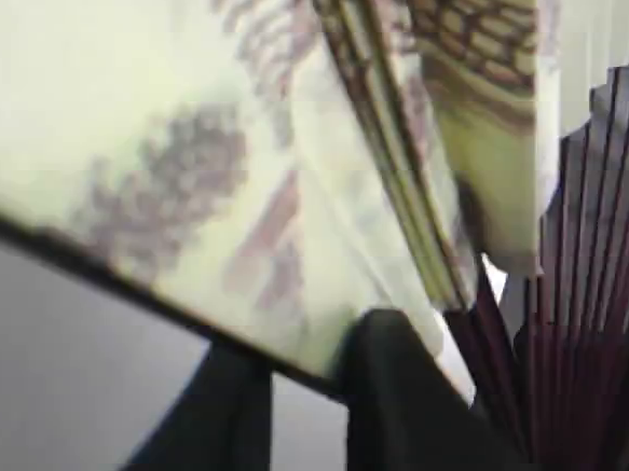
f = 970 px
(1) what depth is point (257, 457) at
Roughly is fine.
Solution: 0.11 m
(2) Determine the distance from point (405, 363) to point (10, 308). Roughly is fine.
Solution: 0.26 m
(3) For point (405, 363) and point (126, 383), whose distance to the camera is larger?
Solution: Point (126, 383)
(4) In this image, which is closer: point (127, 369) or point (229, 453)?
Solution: Point (229, 453)
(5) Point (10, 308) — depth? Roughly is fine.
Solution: 0.34 m
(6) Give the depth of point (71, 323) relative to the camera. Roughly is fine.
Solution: 0.36 m
